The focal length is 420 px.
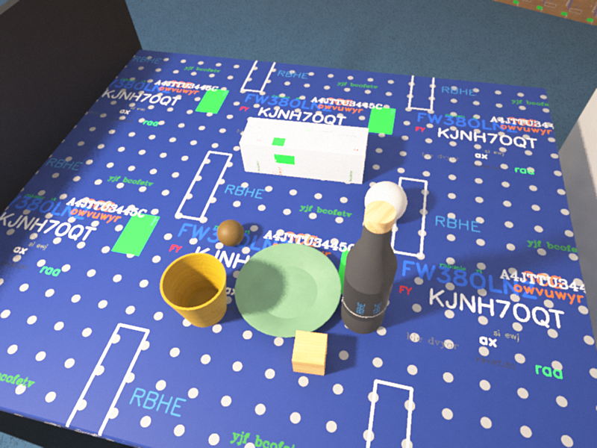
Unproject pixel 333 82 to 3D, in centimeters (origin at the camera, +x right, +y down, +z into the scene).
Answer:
(7.9, -31.6, 94.7)

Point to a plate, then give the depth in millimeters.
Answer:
(287, 290), 627 millimeters

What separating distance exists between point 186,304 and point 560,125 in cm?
233.3

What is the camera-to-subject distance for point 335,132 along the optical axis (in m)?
0.738

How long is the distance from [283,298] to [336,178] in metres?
0.251

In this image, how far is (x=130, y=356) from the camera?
57.9cm

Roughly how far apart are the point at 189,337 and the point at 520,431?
1.424 ft

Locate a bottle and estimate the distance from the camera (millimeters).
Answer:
(369, 271), 466 millimeters

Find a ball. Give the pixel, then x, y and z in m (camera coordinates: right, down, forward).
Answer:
(230, 233), at (-0.105, 0.014, 0.653)

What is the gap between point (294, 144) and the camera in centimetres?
72.3

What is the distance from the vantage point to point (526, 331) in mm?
578

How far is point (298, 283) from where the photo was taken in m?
0.633

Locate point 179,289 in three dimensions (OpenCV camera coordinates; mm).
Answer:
(-168, 92, 596)

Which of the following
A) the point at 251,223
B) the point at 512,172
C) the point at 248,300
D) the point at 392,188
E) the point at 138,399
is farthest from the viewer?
the point at 512,172

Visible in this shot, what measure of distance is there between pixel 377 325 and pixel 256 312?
0.559 feet

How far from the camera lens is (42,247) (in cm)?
69.8

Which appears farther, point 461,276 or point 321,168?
point 321,168

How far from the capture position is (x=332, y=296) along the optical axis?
606 millimetres

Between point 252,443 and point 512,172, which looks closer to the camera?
point 252,443

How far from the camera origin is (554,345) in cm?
56.5

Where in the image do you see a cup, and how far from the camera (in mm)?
(196,288), 624 mm
